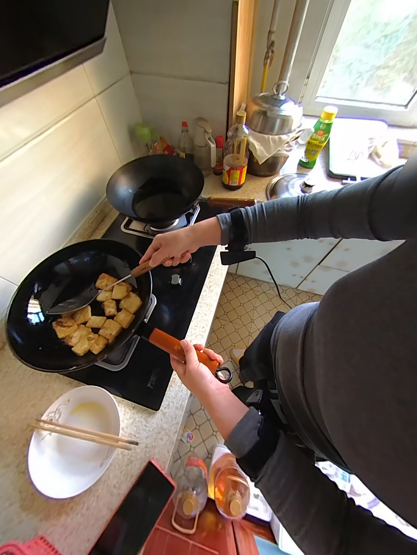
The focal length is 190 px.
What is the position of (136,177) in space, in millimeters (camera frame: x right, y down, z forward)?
(-259, -361, 689)

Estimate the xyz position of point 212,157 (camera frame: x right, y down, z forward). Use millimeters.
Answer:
(15, -488, 781)

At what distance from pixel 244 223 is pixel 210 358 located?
25.1cm

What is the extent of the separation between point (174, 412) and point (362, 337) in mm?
435

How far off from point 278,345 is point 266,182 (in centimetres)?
76.4

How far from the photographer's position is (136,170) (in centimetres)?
67.9

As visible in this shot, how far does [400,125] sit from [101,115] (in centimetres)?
138.9

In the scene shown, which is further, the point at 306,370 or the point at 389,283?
the point at 306,370

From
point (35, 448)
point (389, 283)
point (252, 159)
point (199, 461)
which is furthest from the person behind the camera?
point (199, 461)

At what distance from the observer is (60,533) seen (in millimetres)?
357

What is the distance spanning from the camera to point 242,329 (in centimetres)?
130.5

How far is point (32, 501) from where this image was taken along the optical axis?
37.5cm

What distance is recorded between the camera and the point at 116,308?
0.506 metres

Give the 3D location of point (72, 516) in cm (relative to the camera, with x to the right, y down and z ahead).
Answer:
(-26.2, 46.2, 37.0)

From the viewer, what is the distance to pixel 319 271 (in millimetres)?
1117

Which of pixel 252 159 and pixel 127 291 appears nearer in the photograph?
pixel 127 291

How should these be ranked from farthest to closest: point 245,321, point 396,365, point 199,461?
1. point 245,321
2. point 199,461
3. point 396,365

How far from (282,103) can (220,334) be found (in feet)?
3.946

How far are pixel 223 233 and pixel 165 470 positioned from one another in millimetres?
508

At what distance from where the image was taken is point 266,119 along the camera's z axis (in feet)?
2.313

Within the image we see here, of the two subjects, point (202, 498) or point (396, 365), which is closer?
point (396, 365)

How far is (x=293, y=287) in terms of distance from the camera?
1.354 metres

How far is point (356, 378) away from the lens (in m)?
0.196
